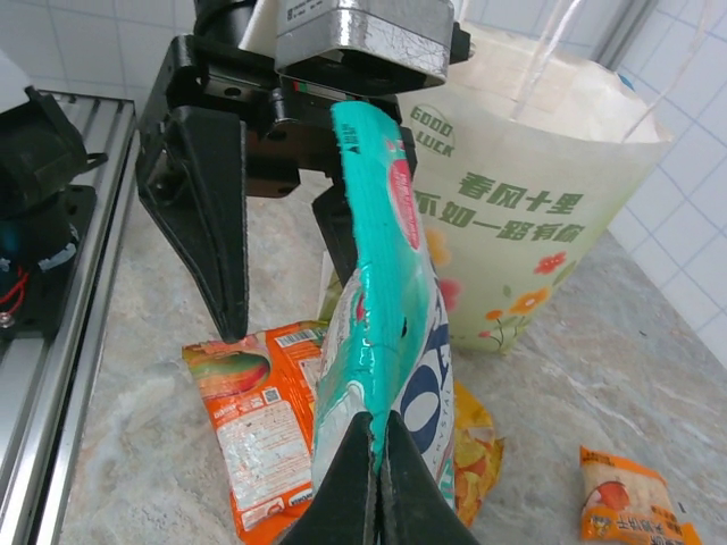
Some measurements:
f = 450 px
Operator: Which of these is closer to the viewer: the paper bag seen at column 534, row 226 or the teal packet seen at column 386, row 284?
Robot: the teal packet
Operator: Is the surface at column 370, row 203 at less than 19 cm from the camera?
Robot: yep
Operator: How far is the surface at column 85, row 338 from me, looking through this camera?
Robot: 38.1 cm
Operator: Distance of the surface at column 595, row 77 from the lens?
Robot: 37.5 cm
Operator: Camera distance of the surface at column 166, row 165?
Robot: 16.6 cm
